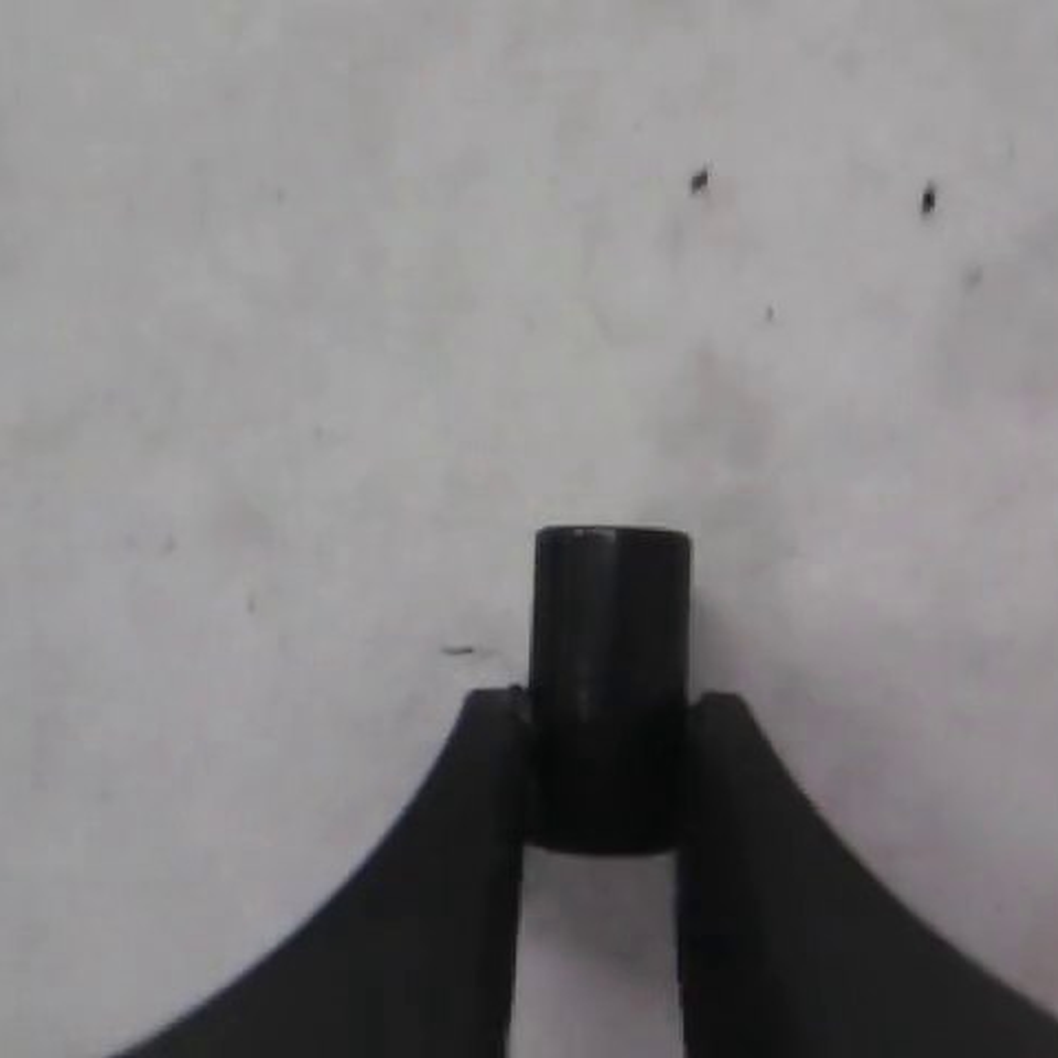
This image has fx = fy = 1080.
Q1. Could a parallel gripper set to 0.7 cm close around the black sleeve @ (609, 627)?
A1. No.

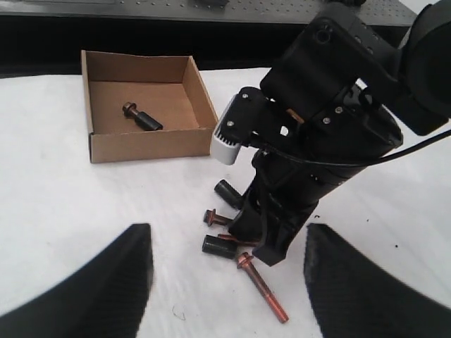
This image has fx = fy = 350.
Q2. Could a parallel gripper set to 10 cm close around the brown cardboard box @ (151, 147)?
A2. No.

